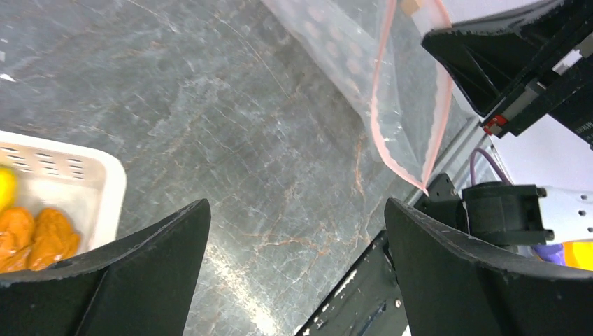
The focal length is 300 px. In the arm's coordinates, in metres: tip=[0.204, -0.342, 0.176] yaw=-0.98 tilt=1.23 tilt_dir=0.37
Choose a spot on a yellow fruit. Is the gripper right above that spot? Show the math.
Yellow fruit: pixel (9, 183)
Going straight down, the gripper lands at: (205, 231)
Error right in the picture ≈ -0.138 m
Error up in the picture ≈ 0.023 m
Picture right, in the arm's axes = (cos(yaw), sin(yaw)) = (cos(-0.98), sin(-0.98)) = (0.557, -0.830)
Picture up, in the arm's axes = (-sin(yaw), cos(yaw)) = (0.830, 0.557)
Move = error right * picture right + error up * picture up = -0.138 * (0.557, -0.830) + 0.023 * (0.830, 0.557) = (-0.058, 0.127) m
Target = tip + move = (0.204, -0.342) + (-0.058, 0.127) = (0.146, -0.215) m
Length of the move = sqrt((-0.058)^2 + 0.127^2) = 0.140 m
Lined up (within 0.02 m)? 0.140 >= 0.02, so no
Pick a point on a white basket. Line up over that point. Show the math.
White basket: pixel (70, 175)
Going straight down, the gripper lands at: (205, 231)
Error right in the picture ≈ -0.106 m
Error up in the picture ≈ 0.032 m
Picture right, in the arm's axes = (cos(yaw), sin(yaw)) = (cos(-0.98), sin(-0.98)) = (0.557, -0.830)
Picture up, in the arm's axes = (-sin(yaw), cos(yaw)) = (0.830, 0.557)
Move = error right * picture right + error up * picture up = -0.106 * (0.557, -0.830) + 0.032 * (0.830, 0.557) = (-0.032, 0.106) m
Target = tip + move = (0.204, -0.342) + (-0.032, 0.106) = (0.172, -0.236) m
Length of the move = sqrt((-0.032)^2 + 0.106^2) = 0.111 m
Already lined up (within 0.02 m)? 0.111 >= 0.02, so no
